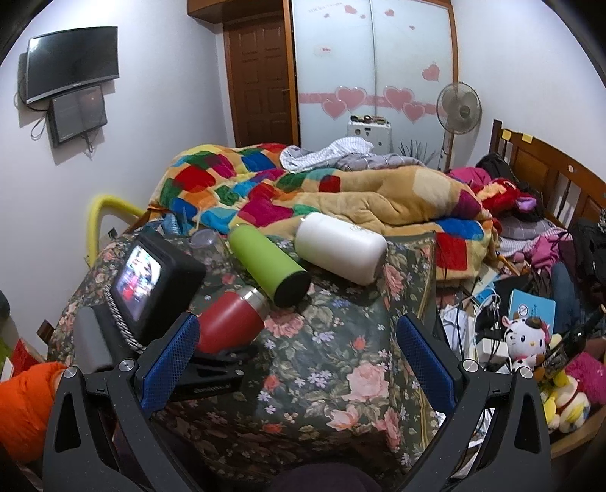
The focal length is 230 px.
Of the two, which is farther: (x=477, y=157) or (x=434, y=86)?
(x=434, y=86)

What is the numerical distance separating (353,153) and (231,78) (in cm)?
246.3

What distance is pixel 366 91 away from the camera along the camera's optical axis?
1.68 meters

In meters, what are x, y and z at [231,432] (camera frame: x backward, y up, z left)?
(-0.238, -0.245, 0.085)

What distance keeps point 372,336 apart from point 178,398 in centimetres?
25.4

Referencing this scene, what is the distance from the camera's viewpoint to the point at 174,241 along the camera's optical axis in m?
0.51

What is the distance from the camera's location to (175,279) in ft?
0.43

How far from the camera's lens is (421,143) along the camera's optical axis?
1824 mm

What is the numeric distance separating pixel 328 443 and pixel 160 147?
83.69 inches

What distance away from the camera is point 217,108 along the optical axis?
7.843 ft

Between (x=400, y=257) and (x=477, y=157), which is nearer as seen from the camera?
(x=400, y=257)

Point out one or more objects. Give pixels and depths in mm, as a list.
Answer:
- white rounded flask [341,246]: 337 mm
- dark floral bedcover [333,341]: 299 mm
- patchwork multicoloured quilt [303,189]: 852 mm

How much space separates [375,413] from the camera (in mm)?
215

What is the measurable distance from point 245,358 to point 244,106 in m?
3.03

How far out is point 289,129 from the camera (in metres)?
2.58

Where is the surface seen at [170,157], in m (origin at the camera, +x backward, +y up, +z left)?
(-1.757, 0.829, 1.109)

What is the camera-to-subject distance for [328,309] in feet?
1.12

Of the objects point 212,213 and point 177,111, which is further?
point 177,111
